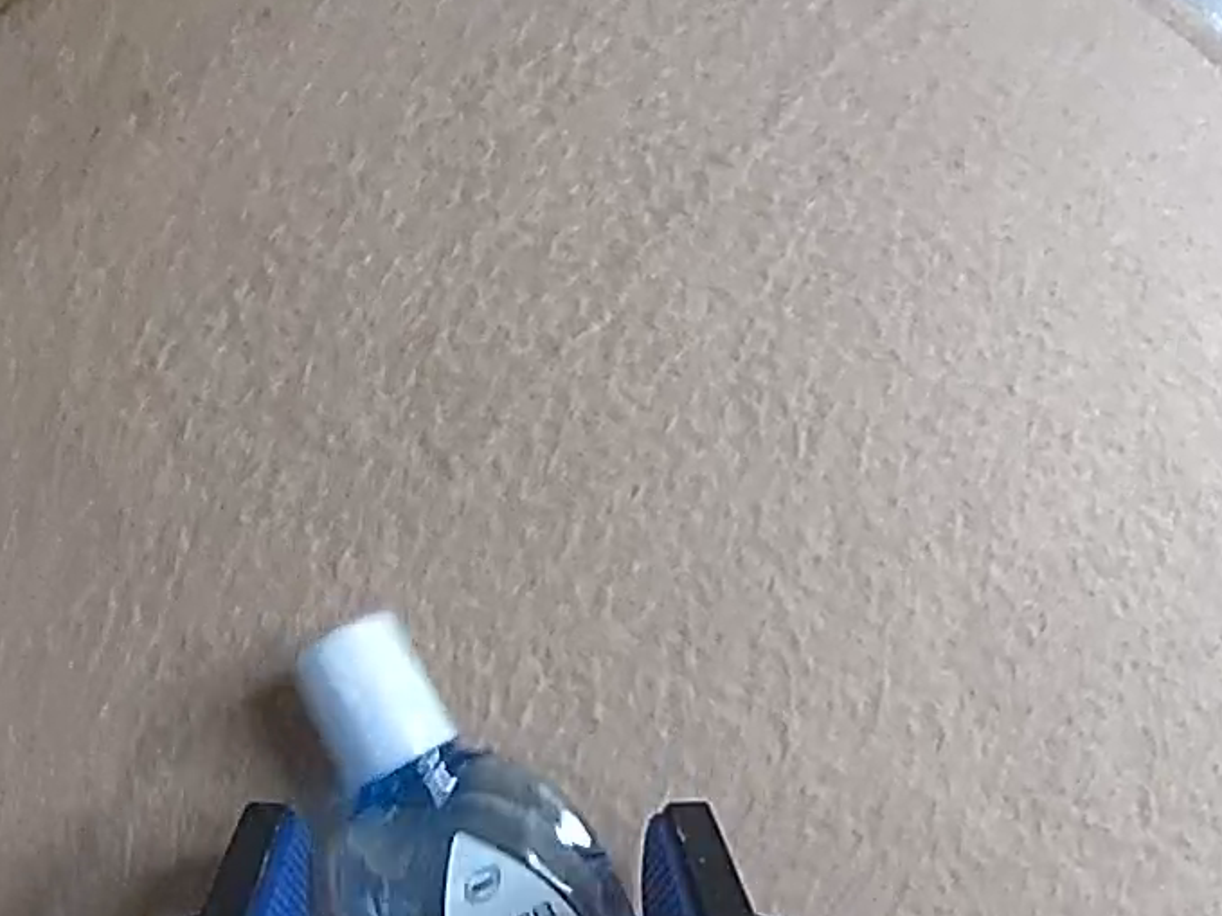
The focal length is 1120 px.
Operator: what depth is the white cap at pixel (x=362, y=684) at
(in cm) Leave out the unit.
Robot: 12.4
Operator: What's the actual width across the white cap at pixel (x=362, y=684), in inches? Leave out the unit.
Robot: 0.5
